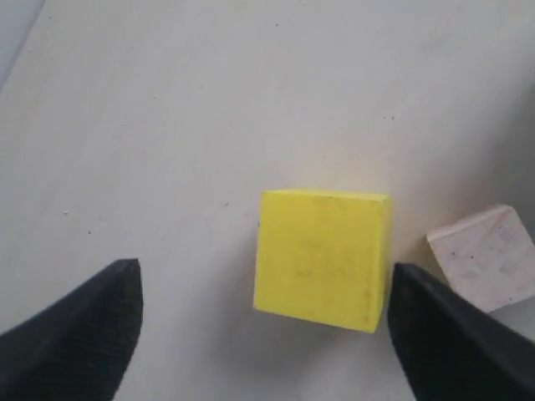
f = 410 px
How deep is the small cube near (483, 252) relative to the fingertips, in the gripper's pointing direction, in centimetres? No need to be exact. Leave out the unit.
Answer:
6
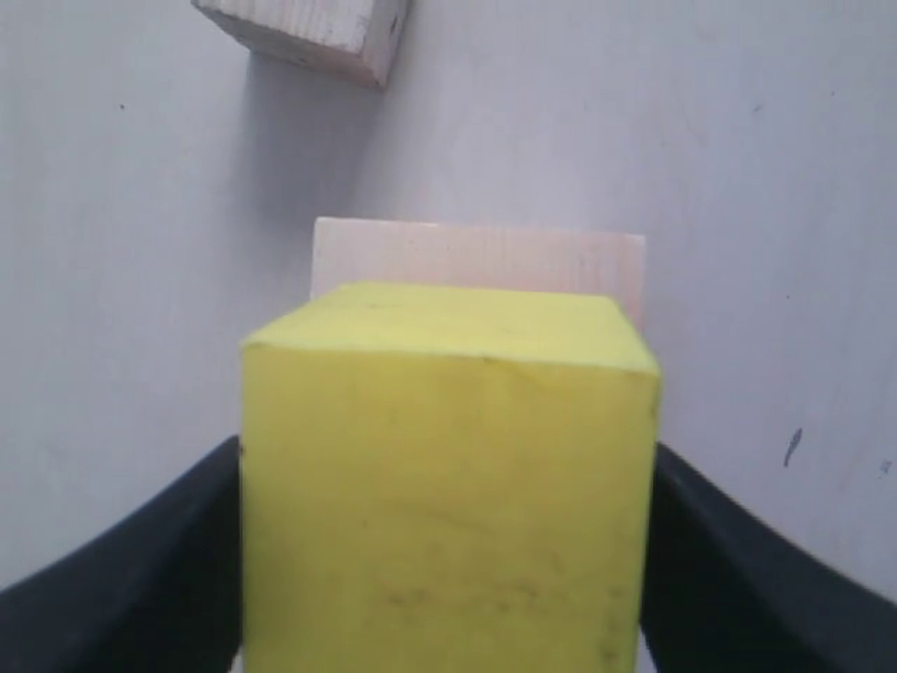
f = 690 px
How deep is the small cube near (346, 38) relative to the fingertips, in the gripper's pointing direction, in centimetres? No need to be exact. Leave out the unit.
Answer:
10
